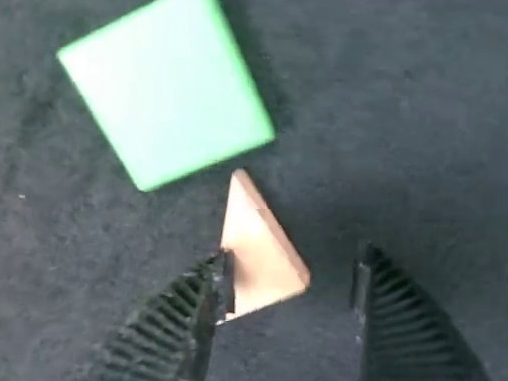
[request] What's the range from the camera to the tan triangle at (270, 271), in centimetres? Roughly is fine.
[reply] Approximately 12 centimetres.
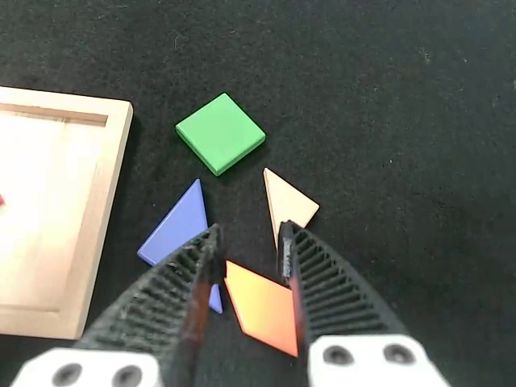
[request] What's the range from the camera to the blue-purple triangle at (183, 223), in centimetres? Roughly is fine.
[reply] Approximately 18 centimetres.
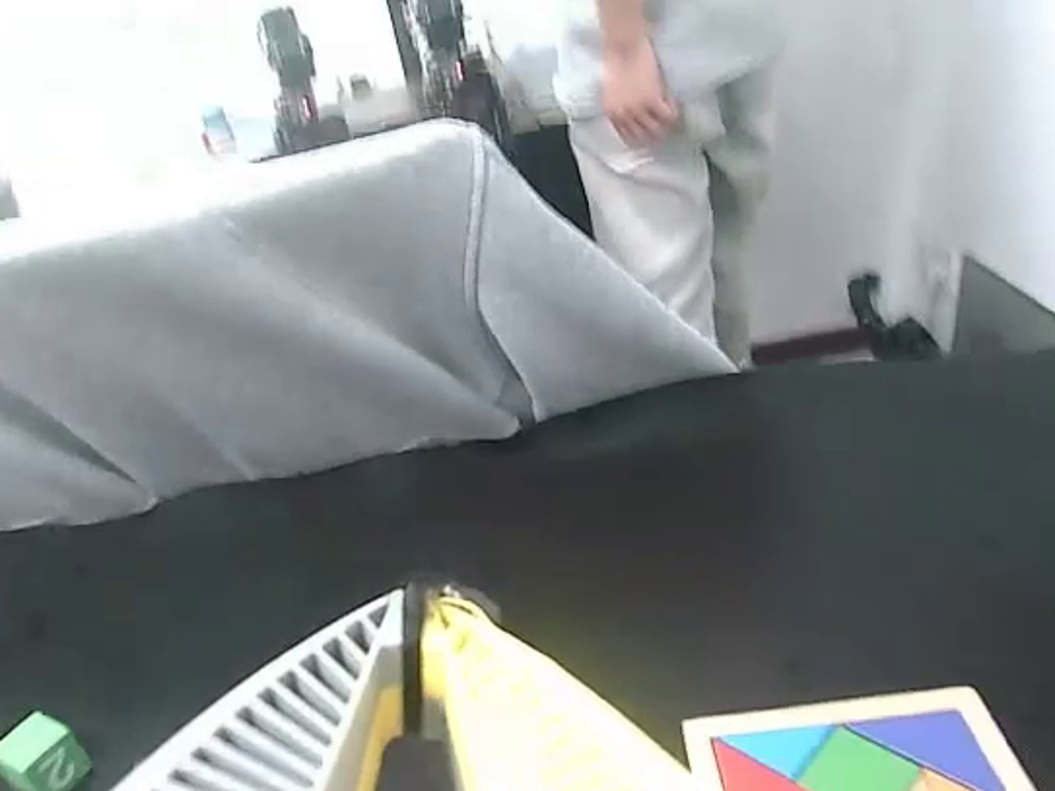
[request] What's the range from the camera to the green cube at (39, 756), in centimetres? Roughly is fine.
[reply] Approximately 45 centimetres.
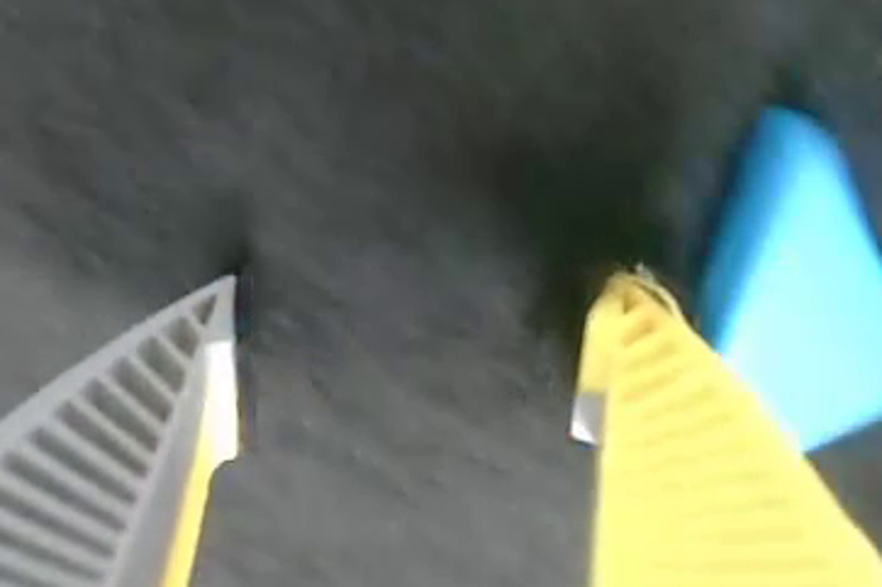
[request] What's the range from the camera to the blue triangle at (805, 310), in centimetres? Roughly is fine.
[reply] Approximately 11 centimetres.
